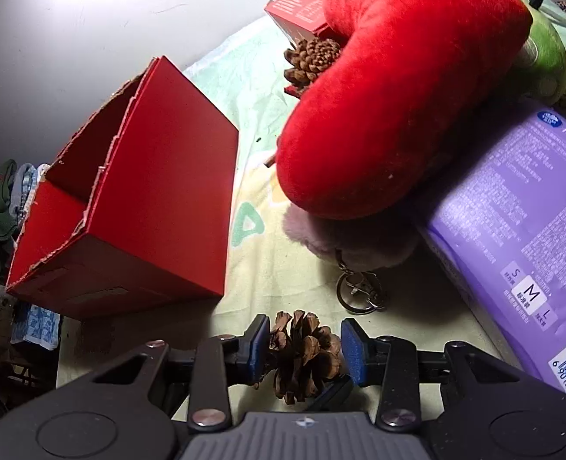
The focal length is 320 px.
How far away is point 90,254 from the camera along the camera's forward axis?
0.188m

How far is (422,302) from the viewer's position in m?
0.168

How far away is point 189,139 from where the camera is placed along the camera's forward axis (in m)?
0.266

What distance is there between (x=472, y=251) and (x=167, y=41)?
0.592m

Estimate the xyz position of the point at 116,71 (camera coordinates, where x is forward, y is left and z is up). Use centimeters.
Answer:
(53.5, 34.1, 32.2)

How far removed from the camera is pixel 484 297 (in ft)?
0.331

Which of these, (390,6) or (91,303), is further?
(91,303)

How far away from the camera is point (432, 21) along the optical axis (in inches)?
3.90

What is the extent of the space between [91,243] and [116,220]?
0.070ft

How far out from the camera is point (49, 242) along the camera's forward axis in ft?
1.210

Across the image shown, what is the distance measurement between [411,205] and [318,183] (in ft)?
0.140

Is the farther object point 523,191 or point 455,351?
point 523,191

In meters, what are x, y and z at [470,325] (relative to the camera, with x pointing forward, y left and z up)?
(0.147, -0.100, -0.050)

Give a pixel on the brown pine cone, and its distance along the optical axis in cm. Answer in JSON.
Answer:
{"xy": [303, 352], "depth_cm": 13.3}

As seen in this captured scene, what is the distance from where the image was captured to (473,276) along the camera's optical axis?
10.6cm

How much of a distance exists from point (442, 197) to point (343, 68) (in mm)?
68

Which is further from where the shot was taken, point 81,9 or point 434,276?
point 81,9

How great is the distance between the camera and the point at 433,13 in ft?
0.323
